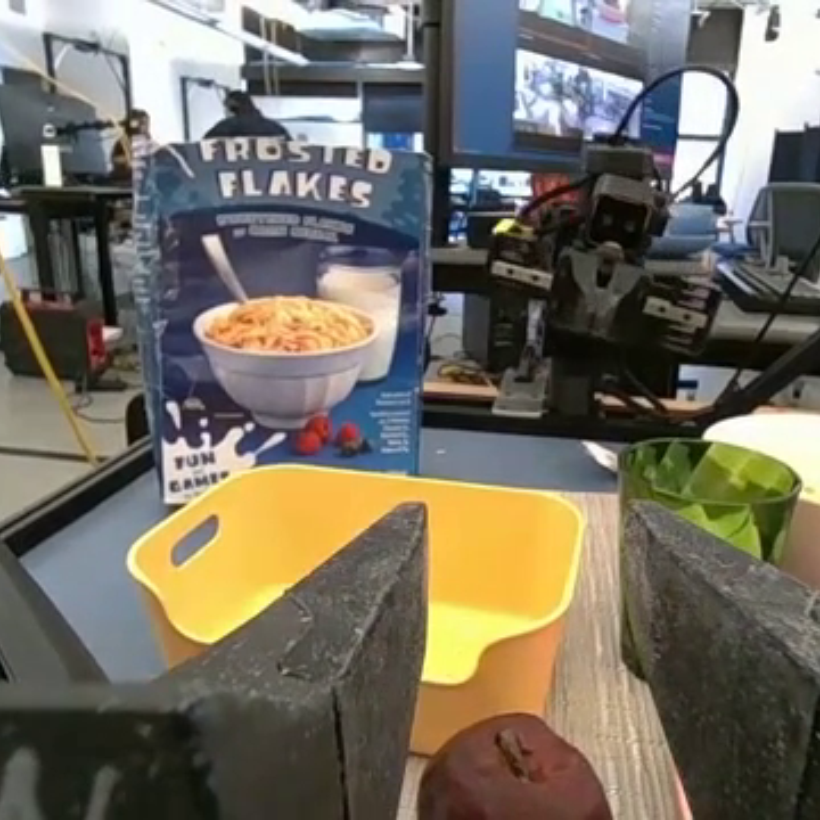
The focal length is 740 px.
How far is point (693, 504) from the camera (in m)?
0.34
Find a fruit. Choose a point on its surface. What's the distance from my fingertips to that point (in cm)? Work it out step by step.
Where the fingertips would meet: pixel (534, 546), depth ≈ 11.0 cm
Fruit: pixel (513, 771), depth ≈ 22.4 cm
Forward = object depth − fingertip depth = 22.4 − 11.0 = 11.4 cm
Right of the fingertips ≈ 0.4 cm
Down from the fingertips ≈ 8.9 cm
Straight-line distance = √(forward² + right² + down²) = √(11.4² + 0.4² + 8.9²) = 14.5 cm
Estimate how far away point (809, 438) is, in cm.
54.5
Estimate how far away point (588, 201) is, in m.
0.62
